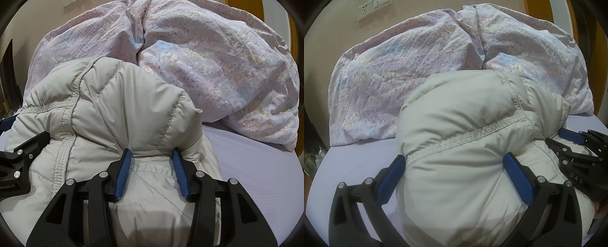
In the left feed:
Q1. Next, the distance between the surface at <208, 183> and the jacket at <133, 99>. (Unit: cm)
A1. Just about 9 centimeters.

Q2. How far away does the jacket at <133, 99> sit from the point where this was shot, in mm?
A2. About 107 millimeters.

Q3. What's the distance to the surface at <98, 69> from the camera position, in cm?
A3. Depth: 11 centimeters.

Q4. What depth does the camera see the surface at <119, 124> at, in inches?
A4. The depth is 4 inches.

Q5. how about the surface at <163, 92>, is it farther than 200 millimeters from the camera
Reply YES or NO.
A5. NO

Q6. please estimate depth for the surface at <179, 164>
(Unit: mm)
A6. 91 millimeters or so.

